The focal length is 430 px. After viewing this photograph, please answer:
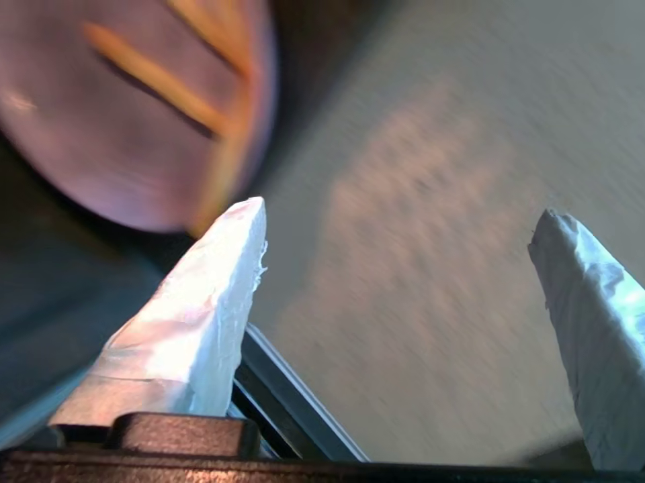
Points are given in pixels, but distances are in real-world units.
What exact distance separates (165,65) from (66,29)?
0.216ft

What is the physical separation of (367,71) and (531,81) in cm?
9.0

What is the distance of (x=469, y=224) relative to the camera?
251 mm

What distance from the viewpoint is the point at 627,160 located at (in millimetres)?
186

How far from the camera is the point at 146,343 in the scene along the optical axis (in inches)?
3.09

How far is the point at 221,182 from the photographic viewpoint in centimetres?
21.7

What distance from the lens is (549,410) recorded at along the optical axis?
0.860 feet

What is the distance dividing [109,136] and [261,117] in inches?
4.25

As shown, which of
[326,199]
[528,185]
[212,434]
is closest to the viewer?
[212,434]

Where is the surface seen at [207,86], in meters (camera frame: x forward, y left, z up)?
(0.216, 0.055, 0.076)

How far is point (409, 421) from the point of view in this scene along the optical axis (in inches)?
12.66

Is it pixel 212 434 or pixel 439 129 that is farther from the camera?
pixel 439 129

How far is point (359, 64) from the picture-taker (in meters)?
0.245

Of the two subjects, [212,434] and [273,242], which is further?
[273,242]

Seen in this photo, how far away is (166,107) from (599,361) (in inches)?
9.10

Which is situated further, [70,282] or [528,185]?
[70,282]

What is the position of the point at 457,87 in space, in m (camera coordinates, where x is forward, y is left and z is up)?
(0.229, -0.073, 0.084)

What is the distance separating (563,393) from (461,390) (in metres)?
0.064

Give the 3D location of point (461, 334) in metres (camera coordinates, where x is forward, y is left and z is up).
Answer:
(0.273, -0.091, -0.060)

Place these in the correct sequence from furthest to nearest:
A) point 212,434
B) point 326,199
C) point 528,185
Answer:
point 326,199
point 528,185
point 212,434

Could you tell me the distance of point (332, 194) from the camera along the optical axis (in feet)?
0.964

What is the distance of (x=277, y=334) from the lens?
353mm

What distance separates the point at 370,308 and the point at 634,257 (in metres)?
0.166
